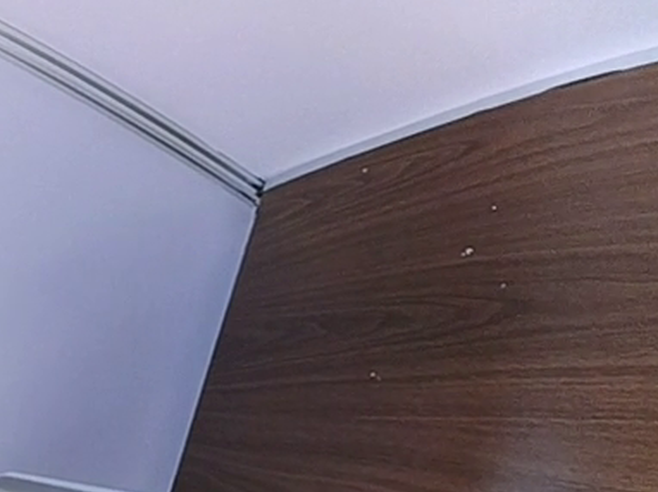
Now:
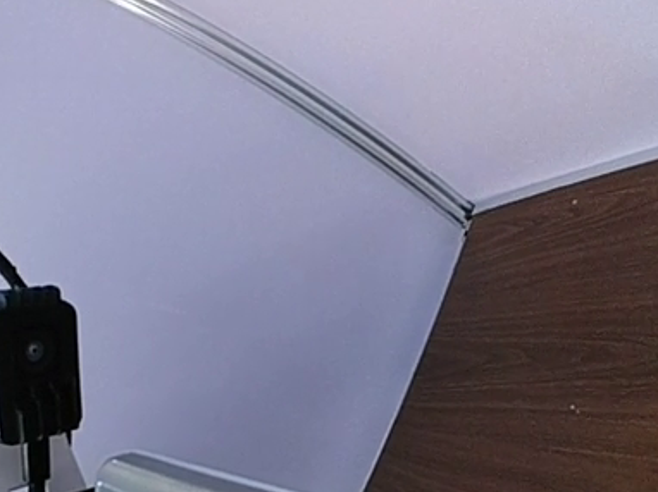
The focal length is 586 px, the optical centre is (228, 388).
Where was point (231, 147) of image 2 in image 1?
[13, 143]
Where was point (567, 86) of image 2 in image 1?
[355, 57]
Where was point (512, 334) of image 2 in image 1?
[307, 308]
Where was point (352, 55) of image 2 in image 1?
[135, 40]
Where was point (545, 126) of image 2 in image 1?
[333, 98]
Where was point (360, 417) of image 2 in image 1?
[164, 406]
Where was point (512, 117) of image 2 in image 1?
[299, 92]
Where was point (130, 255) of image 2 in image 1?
out of view
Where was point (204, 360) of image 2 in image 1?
out of view
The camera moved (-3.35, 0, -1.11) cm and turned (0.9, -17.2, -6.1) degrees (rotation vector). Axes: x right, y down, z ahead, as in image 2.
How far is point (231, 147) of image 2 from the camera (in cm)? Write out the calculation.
Match in image 1: (13, 143)
Lens distortion: too large to triangulate
Estimated depth ≈ 72.2 cm
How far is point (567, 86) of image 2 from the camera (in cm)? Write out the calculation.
Match in image 1: (355, 57)
Lens distortion: too large to triangulate
Estimated depth ≈ 49.7 cm
